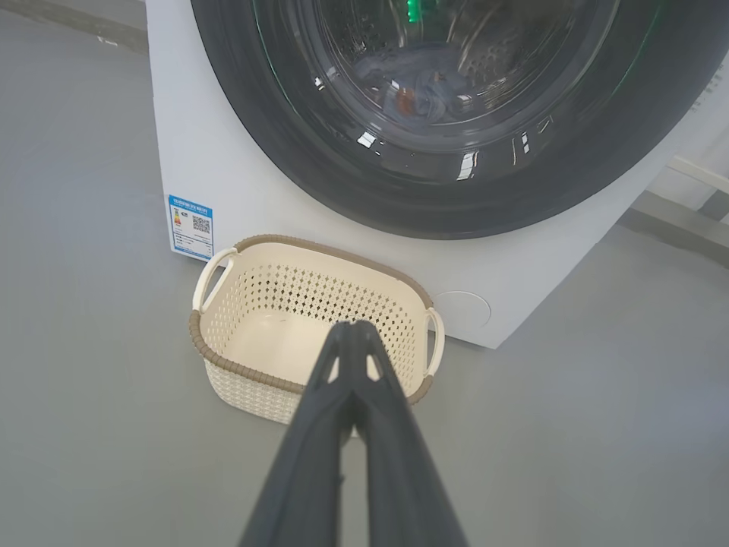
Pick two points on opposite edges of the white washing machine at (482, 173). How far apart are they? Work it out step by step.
Actual size ≈ 60.4 cm
Edges: (162, 173), (657, 173)
Size in the image = 657 − 162 = 495 px
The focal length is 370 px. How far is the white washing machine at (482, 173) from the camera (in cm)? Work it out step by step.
Depth = focal length × actual size ÷ size in the image = 370 × 60.4 ÷ 495 = 45.1 cm
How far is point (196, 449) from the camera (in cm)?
42.0
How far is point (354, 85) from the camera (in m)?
0.42
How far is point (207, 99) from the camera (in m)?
0.42
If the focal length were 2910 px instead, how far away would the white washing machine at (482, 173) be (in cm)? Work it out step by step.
Depth = focal length × actual size ÷ size in the image = 2910 × 60.4 ÷ 495 = 355.1 cm
